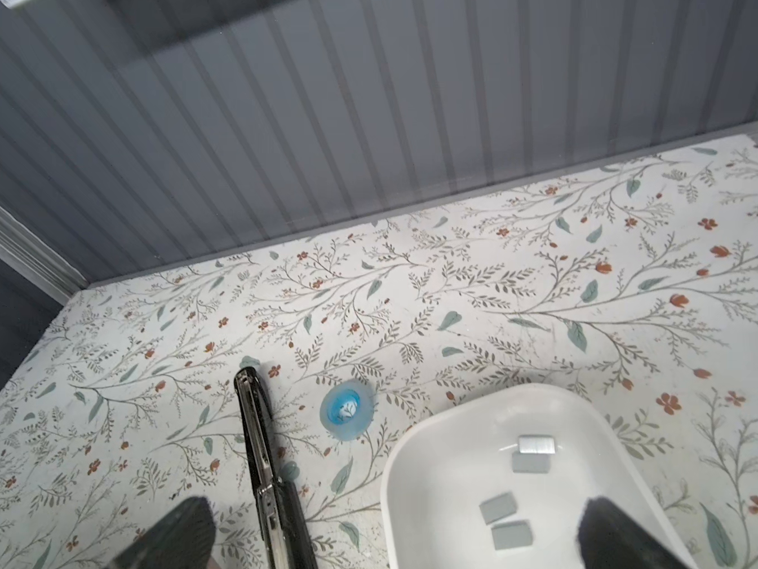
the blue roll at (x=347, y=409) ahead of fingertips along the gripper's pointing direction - 10 inches
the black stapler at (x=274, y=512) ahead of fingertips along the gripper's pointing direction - 6 inches
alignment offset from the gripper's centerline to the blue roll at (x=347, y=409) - left 2 inches, down 7 inches
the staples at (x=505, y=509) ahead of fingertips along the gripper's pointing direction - 5 inches
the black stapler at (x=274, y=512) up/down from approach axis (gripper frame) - down 8 inches
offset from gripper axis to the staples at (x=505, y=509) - right 3 inches, down 7 inches
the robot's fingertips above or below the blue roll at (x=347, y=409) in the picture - below
